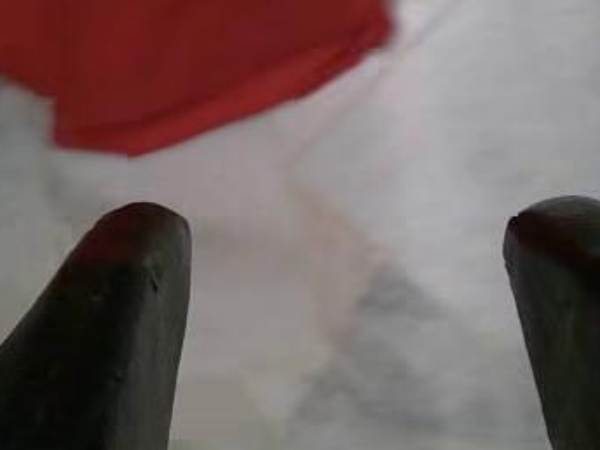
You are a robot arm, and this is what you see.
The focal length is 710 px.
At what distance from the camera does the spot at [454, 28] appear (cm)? Roughly 62.7 centimeters.
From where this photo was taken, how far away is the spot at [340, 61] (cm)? Roughly 63.1 centimeters.
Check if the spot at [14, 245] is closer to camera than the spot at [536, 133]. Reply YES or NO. NO.
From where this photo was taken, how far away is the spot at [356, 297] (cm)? Roughly 68.5 centimeters.
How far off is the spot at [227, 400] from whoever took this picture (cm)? Roughly 73.7 centimeters.
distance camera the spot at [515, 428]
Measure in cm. Roughly 66.4 centimeters.
